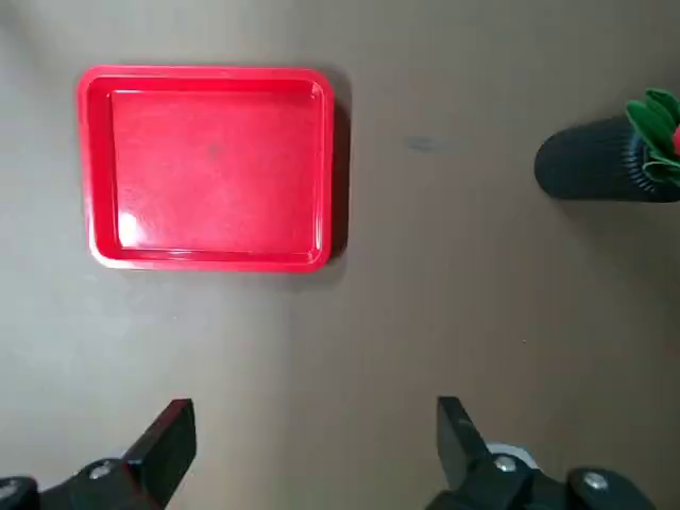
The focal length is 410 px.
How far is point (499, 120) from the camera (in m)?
0.554
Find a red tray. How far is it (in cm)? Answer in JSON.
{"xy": [208, 159], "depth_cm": 56.5}
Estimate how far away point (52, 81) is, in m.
0.551
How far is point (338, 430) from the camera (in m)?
0.627
